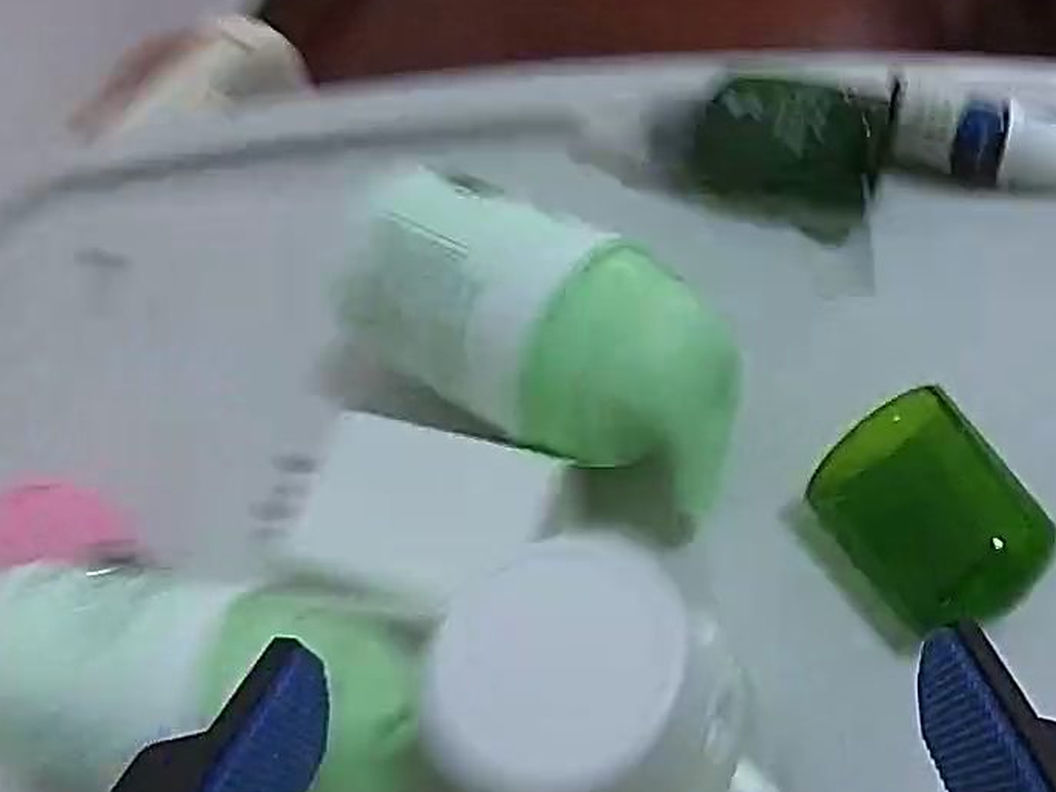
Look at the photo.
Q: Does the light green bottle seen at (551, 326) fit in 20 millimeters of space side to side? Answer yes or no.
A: No
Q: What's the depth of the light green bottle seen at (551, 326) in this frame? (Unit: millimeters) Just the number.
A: 184
